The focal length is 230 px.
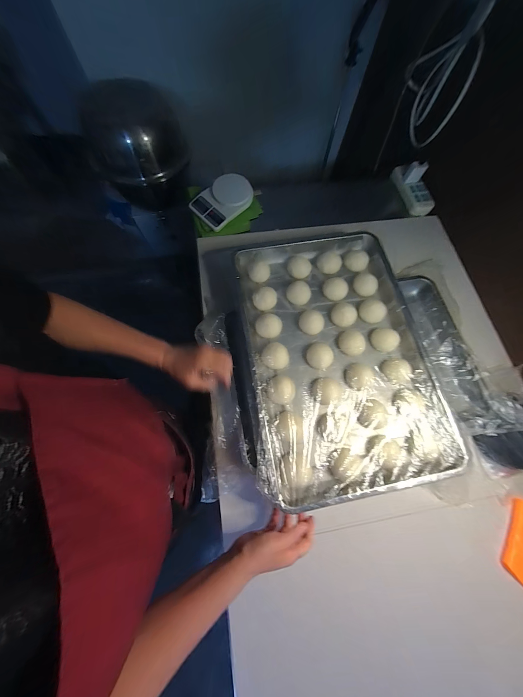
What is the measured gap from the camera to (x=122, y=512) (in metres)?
0.21

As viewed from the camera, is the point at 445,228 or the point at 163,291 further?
the point at 163,291

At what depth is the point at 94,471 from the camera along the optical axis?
194 millimetres

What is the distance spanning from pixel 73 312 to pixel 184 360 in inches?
7.35

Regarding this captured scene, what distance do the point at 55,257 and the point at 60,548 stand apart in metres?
2.19

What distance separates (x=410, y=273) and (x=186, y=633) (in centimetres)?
88.8

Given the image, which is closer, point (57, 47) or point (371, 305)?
point (371, 305)

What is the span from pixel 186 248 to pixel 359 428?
126.1 centimetres

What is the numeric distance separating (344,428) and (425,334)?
36.0cm

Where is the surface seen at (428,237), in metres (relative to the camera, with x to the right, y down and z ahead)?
(0.542, -0.362, 0.744)

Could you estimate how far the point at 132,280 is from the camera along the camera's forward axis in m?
1.66

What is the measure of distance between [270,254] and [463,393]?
0.58 m

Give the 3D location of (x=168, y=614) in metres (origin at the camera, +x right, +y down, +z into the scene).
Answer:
(-0.123, 0.351, 0.302)

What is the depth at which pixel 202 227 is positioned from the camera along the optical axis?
2.426 ft

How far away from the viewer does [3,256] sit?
156.0 cm

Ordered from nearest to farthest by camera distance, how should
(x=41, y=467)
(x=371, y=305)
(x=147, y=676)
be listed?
1. (x=41, y=467)
2. (x=147, y=676)
3. (x=371, y=305)

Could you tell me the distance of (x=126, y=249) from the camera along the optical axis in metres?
1.62

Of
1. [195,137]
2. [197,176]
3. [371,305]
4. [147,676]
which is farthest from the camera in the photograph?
[197,176]

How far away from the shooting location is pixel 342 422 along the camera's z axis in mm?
470

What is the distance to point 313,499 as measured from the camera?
423mm

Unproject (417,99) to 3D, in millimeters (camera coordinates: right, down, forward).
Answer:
(527, -845, 774)

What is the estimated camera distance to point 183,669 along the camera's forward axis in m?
1.51

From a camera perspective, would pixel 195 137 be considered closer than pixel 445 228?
No
